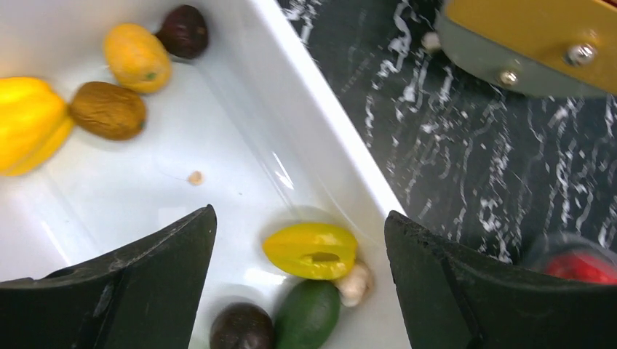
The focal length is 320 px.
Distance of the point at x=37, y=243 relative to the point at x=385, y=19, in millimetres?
452 mm.
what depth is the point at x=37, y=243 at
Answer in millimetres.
306 mm.
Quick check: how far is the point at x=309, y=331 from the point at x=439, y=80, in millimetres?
332 mm.
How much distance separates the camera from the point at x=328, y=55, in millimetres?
370 mm.
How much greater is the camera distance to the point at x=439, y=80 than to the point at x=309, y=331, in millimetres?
84 mm.
